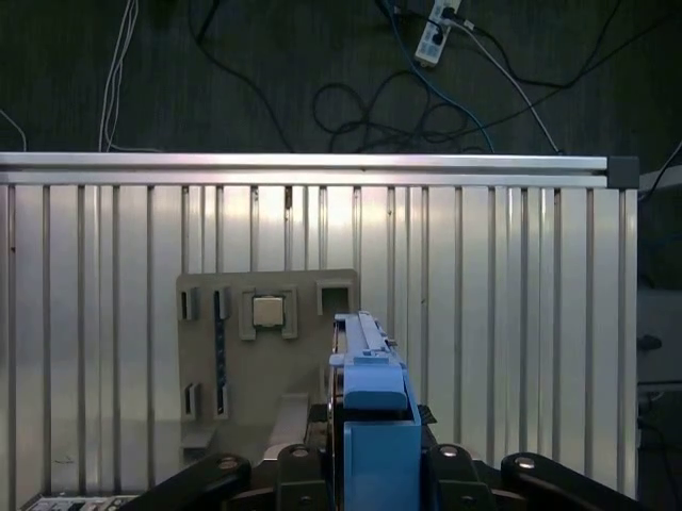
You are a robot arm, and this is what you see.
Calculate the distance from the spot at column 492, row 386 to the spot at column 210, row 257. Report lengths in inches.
14.4 in
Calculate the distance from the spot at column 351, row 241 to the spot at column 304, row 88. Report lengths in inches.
38.9 in
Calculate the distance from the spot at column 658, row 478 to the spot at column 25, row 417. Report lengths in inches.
67.2 in
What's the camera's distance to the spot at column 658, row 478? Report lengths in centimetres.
133.9 cm
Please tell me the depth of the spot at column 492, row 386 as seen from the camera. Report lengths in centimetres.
49.8 cm
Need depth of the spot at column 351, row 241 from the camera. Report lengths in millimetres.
494 mm
